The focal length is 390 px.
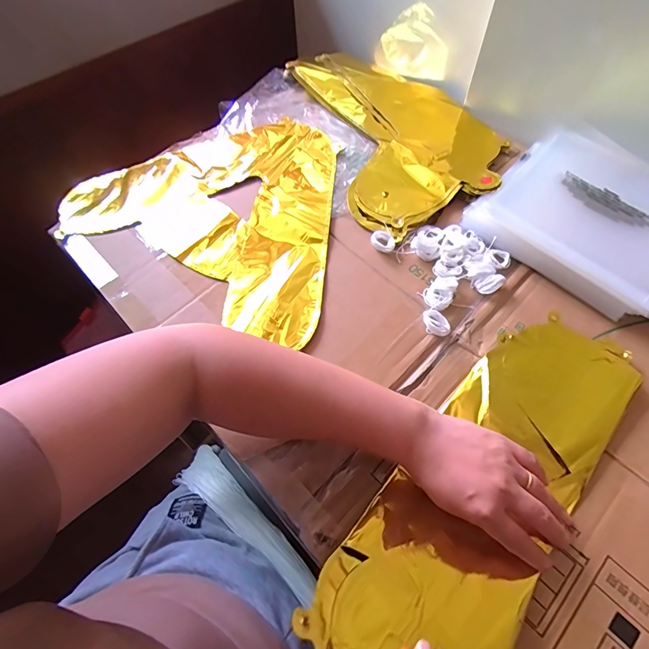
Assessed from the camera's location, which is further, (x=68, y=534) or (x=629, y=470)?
(x=68, y=534)

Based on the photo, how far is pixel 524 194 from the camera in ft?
1.58

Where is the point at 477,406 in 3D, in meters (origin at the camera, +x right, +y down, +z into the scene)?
(0.148, 0.079, 0.378)

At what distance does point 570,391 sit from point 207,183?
51.1 centimetres

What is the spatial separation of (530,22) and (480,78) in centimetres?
8.6

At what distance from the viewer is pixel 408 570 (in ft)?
0.96

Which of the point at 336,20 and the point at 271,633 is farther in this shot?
the point at 336,20

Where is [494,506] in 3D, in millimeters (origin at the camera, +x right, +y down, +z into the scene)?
(129, 138, 296)

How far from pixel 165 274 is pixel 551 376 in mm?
449

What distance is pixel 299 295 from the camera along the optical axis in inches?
17.35

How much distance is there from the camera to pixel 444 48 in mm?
688

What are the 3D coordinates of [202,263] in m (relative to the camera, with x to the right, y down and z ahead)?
(-0.153, -0.076, 0.485)

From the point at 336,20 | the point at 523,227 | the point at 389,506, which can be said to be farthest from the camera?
the point at 336,20

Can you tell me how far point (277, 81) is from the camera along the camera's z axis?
0.67m

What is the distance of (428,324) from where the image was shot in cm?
41.8

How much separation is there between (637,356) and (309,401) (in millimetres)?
351

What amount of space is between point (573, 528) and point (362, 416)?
20.6 cm

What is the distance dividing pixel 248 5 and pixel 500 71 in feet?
1.99

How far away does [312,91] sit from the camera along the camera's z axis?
64.9 centimetres

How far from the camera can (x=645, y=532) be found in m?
0.33

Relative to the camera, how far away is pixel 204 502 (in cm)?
50.5

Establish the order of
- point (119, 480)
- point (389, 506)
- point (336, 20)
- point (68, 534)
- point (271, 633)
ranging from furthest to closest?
1. point (336, 20)
2. point (68, 534)
3. point (271, 633)
4. point (389, 506)
5. point (119, 480)

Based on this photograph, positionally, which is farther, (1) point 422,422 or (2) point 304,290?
(2) point 304,290
